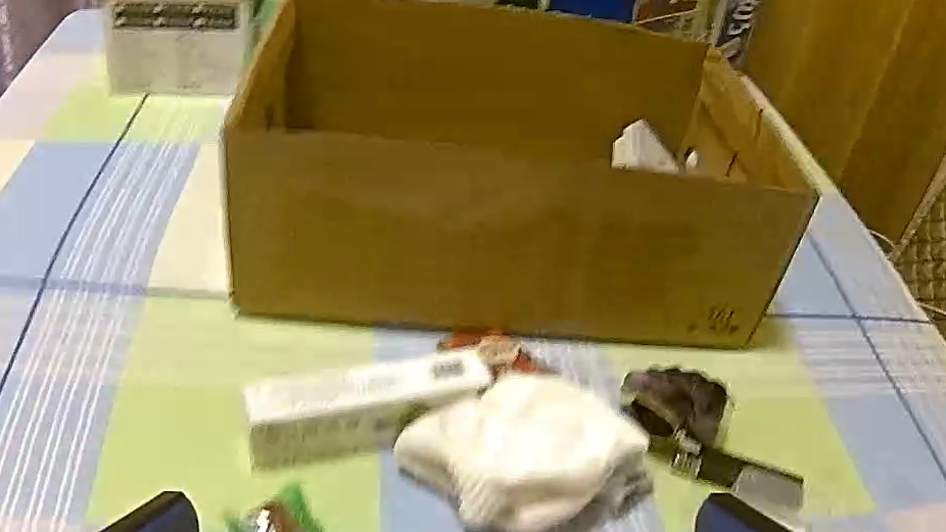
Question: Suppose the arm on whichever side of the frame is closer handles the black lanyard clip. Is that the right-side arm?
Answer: yes

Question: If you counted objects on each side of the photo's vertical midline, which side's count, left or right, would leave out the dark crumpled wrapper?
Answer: left

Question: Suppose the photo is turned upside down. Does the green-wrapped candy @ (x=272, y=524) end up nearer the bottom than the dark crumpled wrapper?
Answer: no

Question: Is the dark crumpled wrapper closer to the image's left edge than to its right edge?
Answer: no

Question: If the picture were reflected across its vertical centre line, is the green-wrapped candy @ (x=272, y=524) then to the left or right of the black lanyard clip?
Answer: right

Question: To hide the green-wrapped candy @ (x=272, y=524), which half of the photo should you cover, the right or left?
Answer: left

